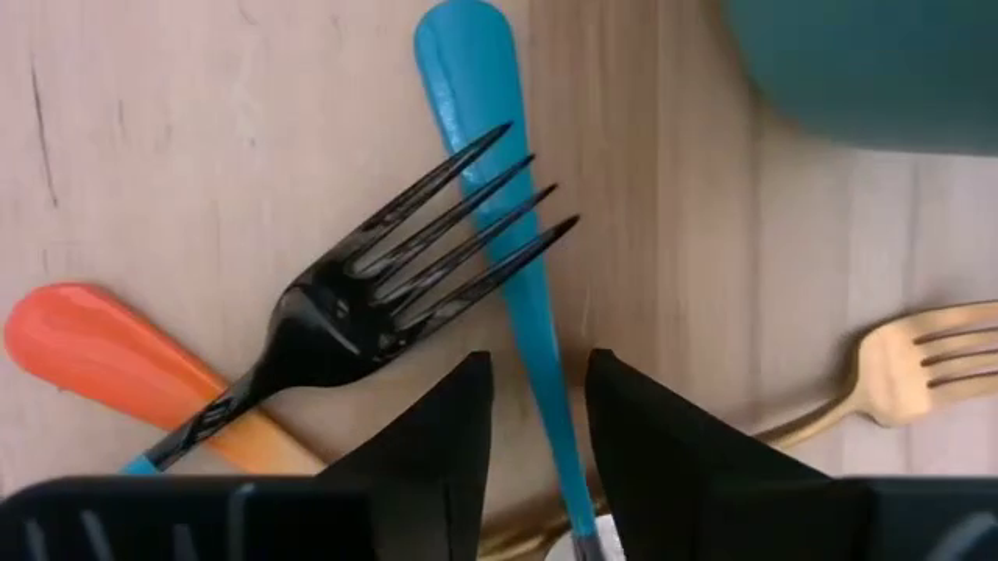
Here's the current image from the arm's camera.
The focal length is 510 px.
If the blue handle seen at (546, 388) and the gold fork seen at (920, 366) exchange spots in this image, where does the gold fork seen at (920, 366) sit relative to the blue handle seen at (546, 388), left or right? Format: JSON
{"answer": "left"}

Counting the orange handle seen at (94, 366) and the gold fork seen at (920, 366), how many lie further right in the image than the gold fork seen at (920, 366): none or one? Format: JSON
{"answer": "none"}

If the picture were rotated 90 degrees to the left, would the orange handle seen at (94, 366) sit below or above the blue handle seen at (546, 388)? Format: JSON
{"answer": "below"}

